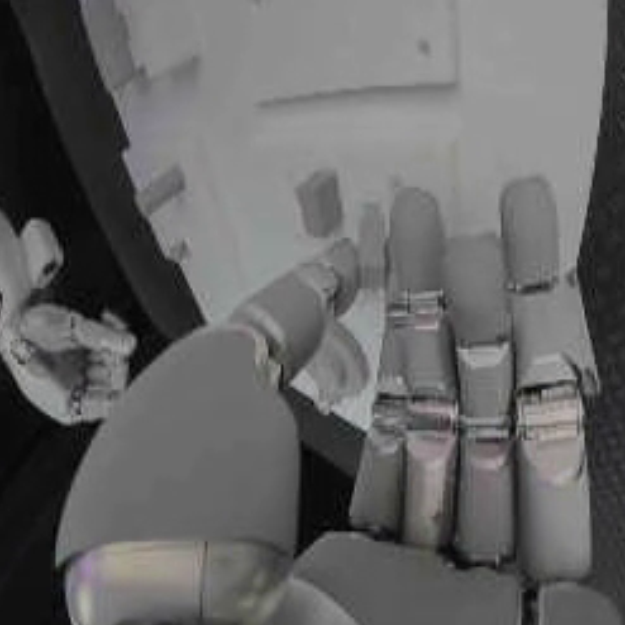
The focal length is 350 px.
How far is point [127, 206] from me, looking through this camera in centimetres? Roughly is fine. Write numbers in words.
Forty-four centimetres
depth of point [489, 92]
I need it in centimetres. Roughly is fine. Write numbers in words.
Eleven centimetres
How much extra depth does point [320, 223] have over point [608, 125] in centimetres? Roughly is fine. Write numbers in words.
Eight centimetres
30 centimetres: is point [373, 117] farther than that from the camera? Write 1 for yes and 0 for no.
0
